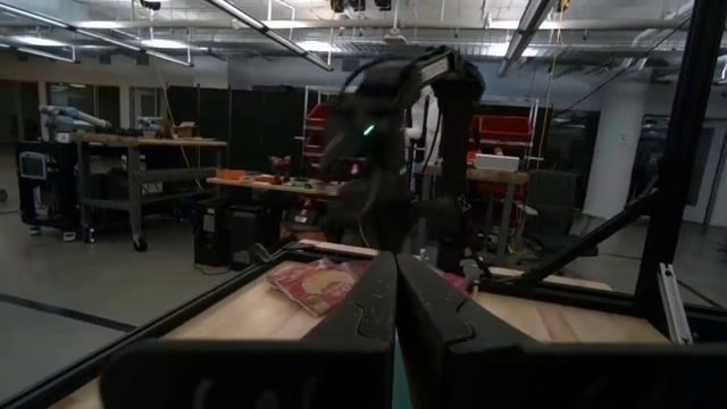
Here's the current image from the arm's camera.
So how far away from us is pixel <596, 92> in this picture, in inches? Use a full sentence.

The distance between the lens and pixel <596, 92> is 186.0 inches.

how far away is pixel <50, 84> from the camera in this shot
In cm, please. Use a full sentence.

The distance from the camera to pixel <50, 84> is 485.3 centimeters.

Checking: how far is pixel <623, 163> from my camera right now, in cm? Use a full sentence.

The estimated depth of pixel <623, 163> from the camera is 470.6 centimeters.

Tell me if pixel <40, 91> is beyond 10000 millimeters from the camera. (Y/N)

N

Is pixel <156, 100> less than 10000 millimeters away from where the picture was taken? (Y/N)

Y

